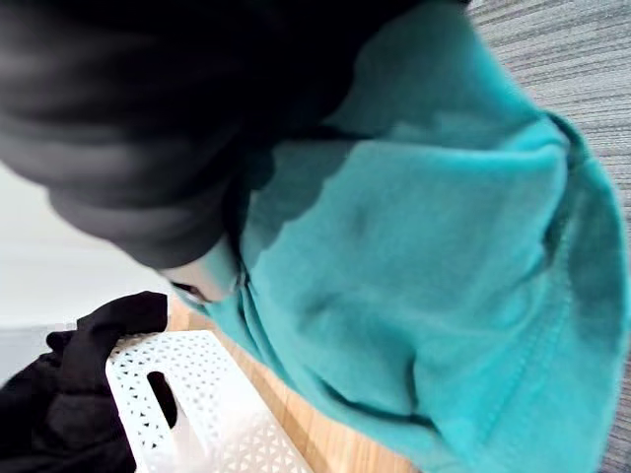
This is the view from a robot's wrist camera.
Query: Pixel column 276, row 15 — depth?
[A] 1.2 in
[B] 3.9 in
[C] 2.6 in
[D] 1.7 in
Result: C
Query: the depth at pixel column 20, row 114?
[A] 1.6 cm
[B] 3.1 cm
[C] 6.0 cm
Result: C
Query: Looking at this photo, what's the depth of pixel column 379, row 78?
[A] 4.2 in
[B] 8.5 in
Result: A
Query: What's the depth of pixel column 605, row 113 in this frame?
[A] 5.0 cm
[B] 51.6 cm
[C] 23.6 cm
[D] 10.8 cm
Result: B
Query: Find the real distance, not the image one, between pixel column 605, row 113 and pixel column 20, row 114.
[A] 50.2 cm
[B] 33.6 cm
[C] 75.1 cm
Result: C
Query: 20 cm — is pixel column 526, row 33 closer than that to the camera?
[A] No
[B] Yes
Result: A
